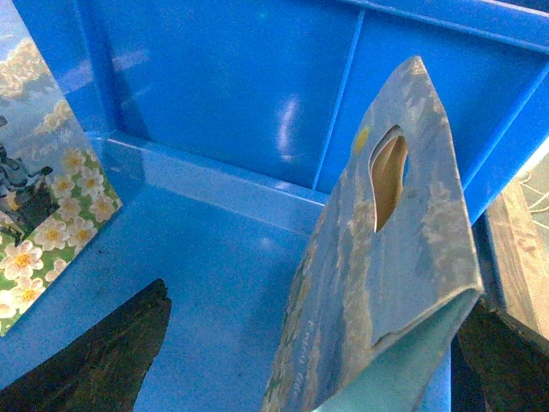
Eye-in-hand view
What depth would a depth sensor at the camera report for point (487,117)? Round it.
about 8 inches

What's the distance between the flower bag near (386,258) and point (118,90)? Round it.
about 11 inches

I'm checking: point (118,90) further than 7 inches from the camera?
yes

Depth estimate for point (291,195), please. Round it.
about 11 inches

